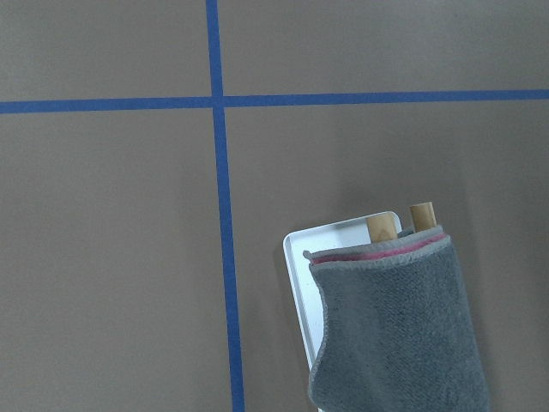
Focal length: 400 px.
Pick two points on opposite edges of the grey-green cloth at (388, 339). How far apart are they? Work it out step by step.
Actual size ≈ 10.1 cm
Endpoints: (317, 354), (470, 323)
Apparent size = √((470 − 317)² + (354 − 323)²) = 156 px
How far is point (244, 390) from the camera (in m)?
0.327
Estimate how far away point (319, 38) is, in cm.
36.8
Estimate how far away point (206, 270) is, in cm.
33.3
